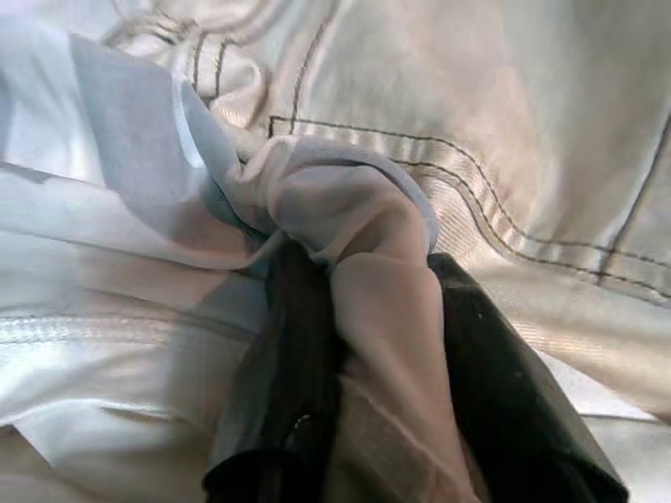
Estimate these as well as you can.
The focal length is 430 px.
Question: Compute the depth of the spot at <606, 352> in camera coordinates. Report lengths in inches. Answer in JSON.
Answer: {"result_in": 3.6}

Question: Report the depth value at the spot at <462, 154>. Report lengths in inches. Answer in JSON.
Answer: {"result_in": 3.8}

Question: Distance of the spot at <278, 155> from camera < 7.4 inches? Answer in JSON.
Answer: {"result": true}

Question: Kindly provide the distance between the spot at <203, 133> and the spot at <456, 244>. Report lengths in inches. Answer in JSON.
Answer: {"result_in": 2.4}

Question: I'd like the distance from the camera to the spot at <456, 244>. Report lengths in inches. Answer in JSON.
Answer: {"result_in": 3.7}

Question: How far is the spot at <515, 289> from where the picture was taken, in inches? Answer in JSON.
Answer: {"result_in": 3.8}

